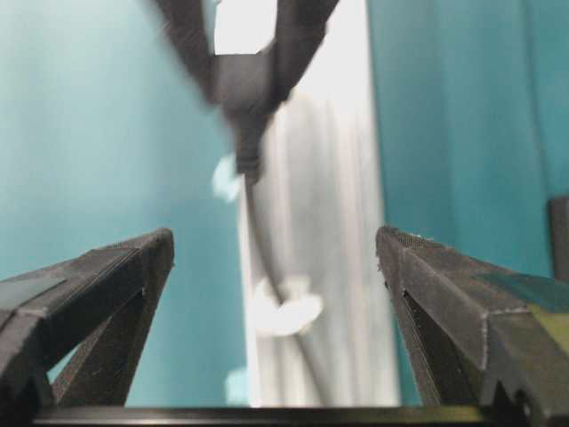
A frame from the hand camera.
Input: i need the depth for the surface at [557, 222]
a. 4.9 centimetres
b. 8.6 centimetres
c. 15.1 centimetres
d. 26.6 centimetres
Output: d
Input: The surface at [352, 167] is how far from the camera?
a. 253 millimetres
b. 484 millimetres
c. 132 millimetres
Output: a
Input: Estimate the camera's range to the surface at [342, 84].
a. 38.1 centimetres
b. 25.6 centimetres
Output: b
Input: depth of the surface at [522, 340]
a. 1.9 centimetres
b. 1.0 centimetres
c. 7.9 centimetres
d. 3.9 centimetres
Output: c
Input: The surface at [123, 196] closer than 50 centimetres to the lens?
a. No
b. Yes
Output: b
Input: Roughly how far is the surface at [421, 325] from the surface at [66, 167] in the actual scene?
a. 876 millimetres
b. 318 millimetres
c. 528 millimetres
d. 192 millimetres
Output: d
